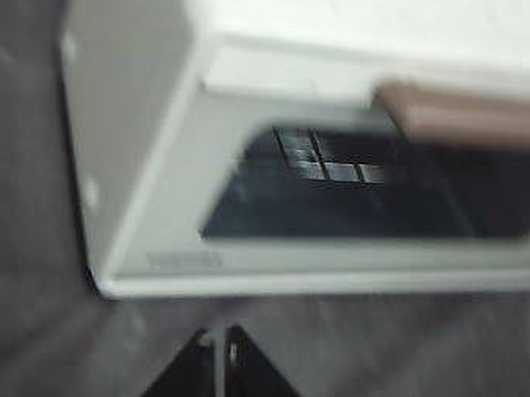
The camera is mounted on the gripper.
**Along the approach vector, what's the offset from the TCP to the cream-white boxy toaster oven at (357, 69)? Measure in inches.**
Approx. 6.3 inches.

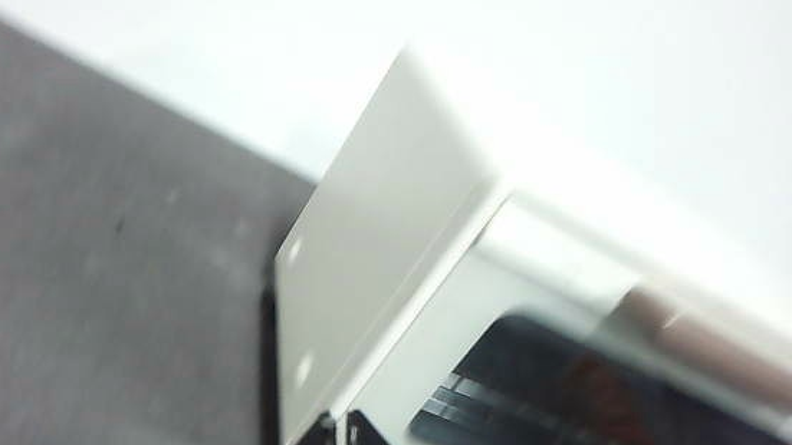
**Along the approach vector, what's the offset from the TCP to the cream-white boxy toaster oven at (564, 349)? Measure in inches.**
Approx. 6.0 inches.

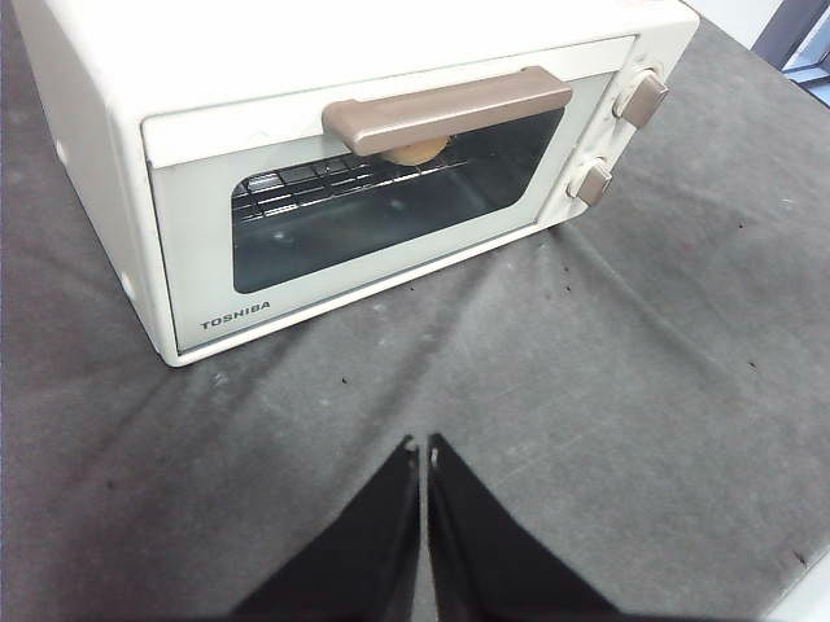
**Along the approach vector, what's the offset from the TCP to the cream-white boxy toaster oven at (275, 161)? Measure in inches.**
Approx. 6.4 inches.

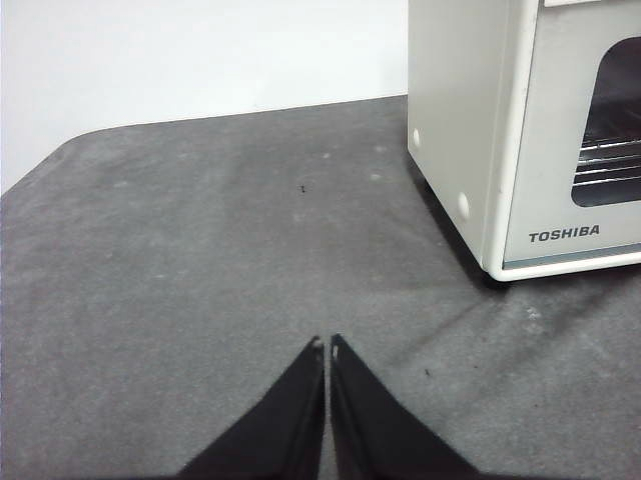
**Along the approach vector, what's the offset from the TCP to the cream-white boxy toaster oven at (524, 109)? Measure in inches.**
Approx. 4.4 inches.

